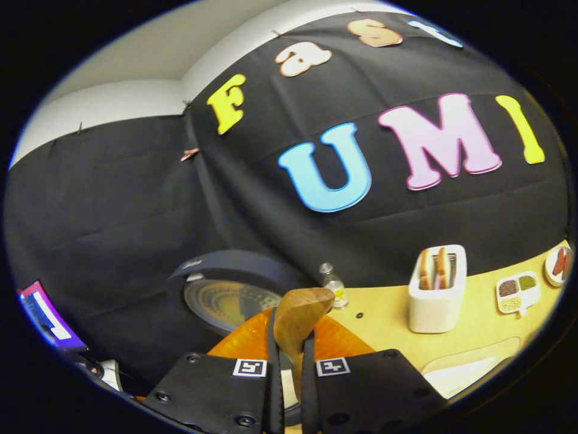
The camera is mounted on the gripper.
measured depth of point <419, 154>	461 mm.
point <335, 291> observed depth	560 mm.
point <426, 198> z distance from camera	493 mm.
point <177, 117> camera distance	964 mm.
